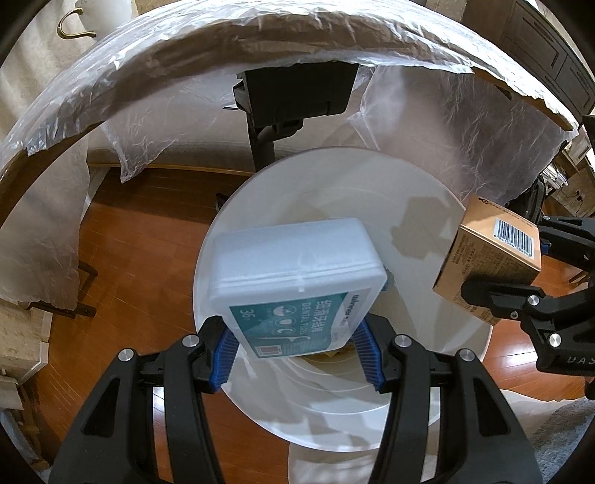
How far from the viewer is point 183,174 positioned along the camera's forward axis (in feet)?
3.476

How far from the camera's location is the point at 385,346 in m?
0.072

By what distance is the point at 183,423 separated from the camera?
3.9cm

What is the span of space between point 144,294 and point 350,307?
3.429ft

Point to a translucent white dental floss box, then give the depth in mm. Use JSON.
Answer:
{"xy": [297, 275], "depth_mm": 62}

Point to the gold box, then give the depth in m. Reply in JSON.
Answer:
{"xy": [491, 260], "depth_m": 0.080}

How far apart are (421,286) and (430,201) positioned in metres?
0.111

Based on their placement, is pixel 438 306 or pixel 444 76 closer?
pixel 438 306

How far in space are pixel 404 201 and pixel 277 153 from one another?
18.79 inches

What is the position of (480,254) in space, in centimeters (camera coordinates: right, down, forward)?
(9.1, 0.6, 8.5)

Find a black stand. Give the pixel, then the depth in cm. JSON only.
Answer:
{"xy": [293, 96], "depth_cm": 12.1}

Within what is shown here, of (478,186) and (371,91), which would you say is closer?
(478,186)

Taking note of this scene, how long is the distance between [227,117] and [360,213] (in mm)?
567

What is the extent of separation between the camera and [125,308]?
0.802m

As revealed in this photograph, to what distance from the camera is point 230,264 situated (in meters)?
0.063

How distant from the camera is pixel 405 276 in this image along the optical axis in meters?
0.275

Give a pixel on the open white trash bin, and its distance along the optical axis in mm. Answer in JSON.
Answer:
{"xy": [438, 208], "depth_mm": 194}

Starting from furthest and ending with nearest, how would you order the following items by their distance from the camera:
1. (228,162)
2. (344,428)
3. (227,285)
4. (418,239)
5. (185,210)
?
(185,210), (228,162), (418,239), (344,428), (227,285)

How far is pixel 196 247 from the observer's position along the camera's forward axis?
922 mm

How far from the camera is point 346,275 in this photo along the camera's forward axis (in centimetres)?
6.4

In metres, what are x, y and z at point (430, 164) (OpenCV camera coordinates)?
(0.316, -0.185, 0.447)
